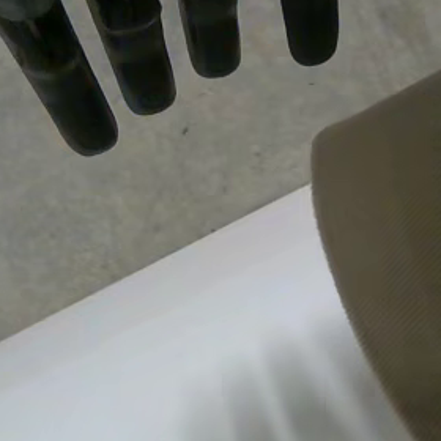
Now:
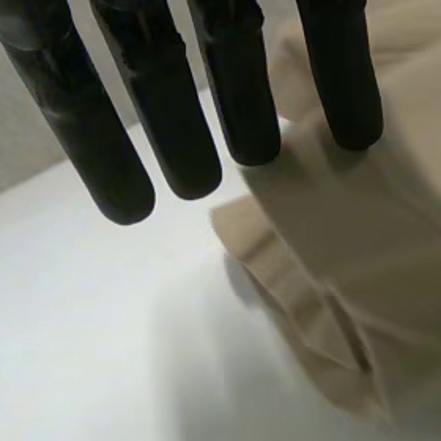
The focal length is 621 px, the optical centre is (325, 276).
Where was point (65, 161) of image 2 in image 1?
[123, 279]
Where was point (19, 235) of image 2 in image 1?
[75, 375]
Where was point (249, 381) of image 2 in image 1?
out of view
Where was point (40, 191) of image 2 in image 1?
[97, 316]
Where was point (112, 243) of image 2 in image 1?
[194, 403]
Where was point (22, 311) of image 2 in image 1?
out of view
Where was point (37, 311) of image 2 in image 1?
out of view
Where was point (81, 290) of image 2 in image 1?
out of view
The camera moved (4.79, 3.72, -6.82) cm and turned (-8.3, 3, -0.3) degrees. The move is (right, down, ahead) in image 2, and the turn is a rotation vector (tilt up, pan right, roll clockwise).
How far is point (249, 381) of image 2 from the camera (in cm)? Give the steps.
Same point in image 1: out of view, so can't triangulate
Depth ~ 20.9 cm
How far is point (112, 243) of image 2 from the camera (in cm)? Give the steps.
Same point in image 1: (194, 403)
Lens distortion: small
With the camera's turn undone = (194, 403) rotated by (8.3, -3, 0.3) degrees = (162, 312)
Disparity in y = 312 - 243 = 69 px
Pixels from centre = 312 - 276 = 36 px
Depth = (focal length * move down - pixels from centre * move ahead) / disparity = (621 * 3.72 - 36 * (-6.82)) / 69 = (2310.12 - (-245.52)) / 69 = 2555.64 / 69 = 37.0 cm
